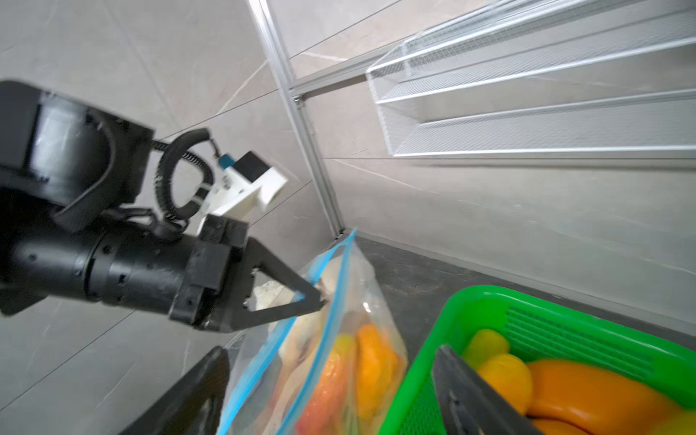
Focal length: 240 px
(1) Which half of the photo should I crop off to remove the part of the green basket at [545, 330], left or right?
Solution: Right.
(2) After spinning the image a half circle, would the green basket at [545, 330] lie left or right of centre?
Solution: Left.
